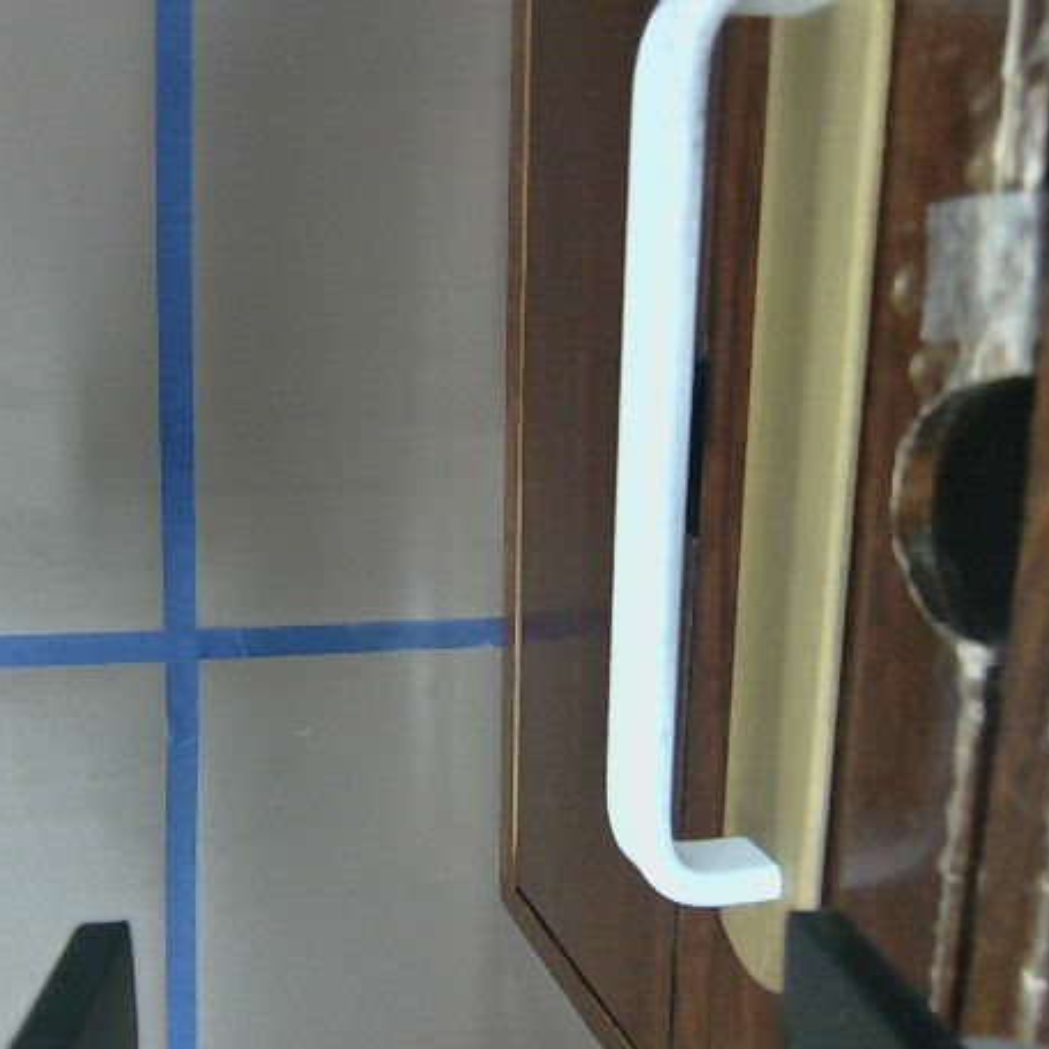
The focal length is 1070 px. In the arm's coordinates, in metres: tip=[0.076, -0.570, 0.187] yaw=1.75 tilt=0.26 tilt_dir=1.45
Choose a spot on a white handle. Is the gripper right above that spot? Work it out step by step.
White handle: pixel (695, 873)
Where the gripper would land: (267, 637)
Gap right in the image ≈ 0.055 m
Gap up in the image ≈ -0.010 m
Image right, in the arm's axes = (cos(yaw), sin(yaw)) = (cos(1.75), sin(1.75)) = (-0.178, 0.984)
Image up, in the arm's axes = (-sin(yaw), cos(yaw)) = (-0.984, -0.178)
Move = gap right × image right + gap up × image up = 0.055 × (-0.178, 0.984) + (-0.010) × (-0.984, -0.178) = (0.000, 0.056) m
Target = tip + move = (0.076, -0.570) + (0.000, 0.056) = (0.076, -0.514) m
Distance to move = √(0.000² + 0.056²) = 0.056 m
Lined up (within 0.02 m)? 0.056 ≥ 0.02, so no
